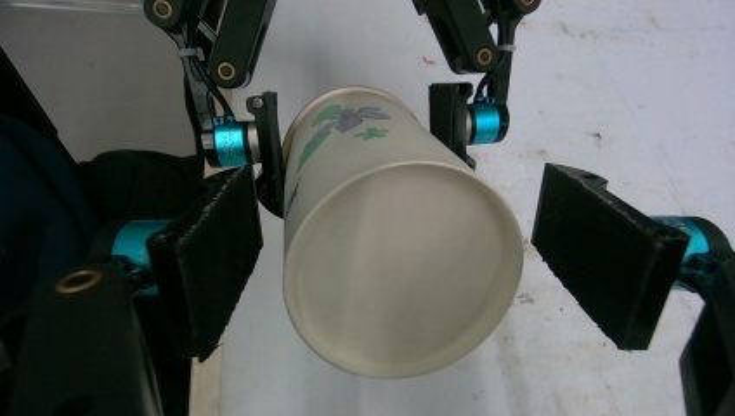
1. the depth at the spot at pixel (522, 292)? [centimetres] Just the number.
21.2
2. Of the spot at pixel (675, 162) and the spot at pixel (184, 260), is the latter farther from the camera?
no
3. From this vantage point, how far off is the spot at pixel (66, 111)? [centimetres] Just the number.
101.5
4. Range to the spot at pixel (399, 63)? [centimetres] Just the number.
28.9
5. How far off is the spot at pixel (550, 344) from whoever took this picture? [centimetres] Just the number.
20.0
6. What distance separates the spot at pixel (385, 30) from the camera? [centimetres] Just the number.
30.6
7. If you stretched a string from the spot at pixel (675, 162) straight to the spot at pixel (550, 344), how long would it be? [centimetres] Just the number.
17.9
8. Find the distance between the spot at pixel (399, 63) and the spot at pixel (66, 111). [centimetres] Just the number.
112.1
